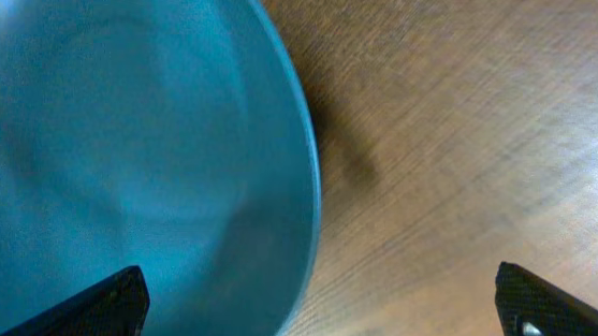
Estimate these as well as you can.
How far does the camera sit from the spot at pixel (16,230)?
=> 19.0 cm.
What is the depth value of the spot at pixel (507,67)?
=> 12.3 cm.
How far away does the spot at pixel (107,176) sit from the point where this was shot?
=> 18.4 cm.
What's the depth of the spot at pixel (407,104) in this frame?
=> 13.6 cm.
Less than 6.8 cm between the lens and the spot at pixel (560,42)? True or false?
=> False.
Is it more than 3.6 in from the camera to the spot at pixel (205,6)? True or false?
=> True.
